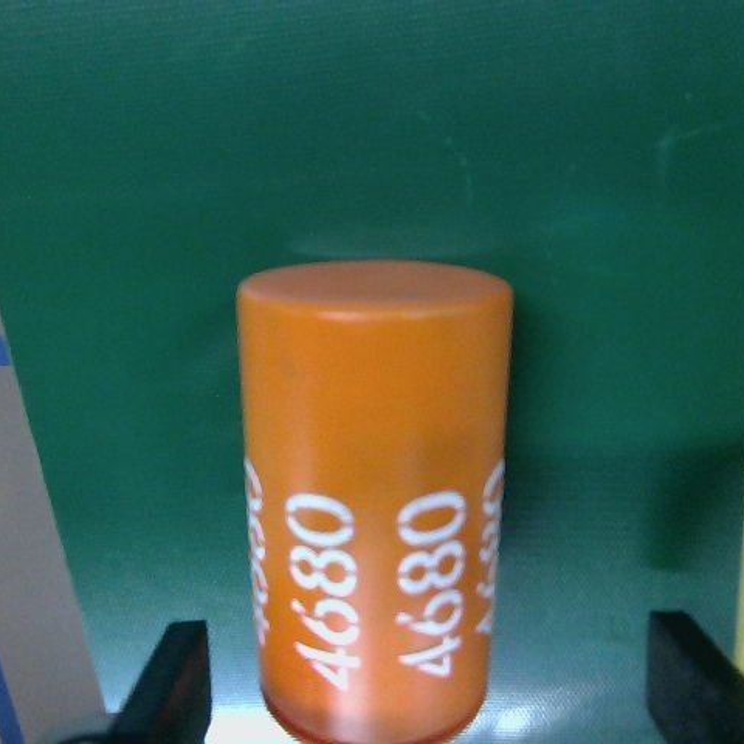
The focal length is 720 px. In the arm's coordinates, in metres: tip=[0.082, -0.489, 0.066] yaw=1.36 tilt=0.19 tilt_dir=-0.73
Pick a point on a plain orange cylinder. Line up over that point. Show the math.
Plain orange cylinder: at (375, 360)
Going straight down, the gripper lands at: (423, 631)
Error right in the image ≈ -0.006 m
Error up in the image ≈ 0.071 m
Image right, in the arm's axes = (cos(yaw), sin(yaw)) = (cos(1.36), sin(1.36)) = (0.209, 0.978)
Image up, in the arm's axes = (-sin(yaw), cos(yaw)) = (-0.978, 0.209)
Move = error right × image right + error up × image up = -0.006 × (0.209, 0.978) + 0.071 × (-0.978, 0.209) = (-0.071, 0.009) m
Goal = tip + move = (0.082, -0.489) + (-0.071, 0.009) = (0.011, -0.480) m
Distance to move = √((-0.071)² + 0.009²) = 0.072 m
Lined up already (within 0.02 m)? 0.072 ≥ 0.02, so no
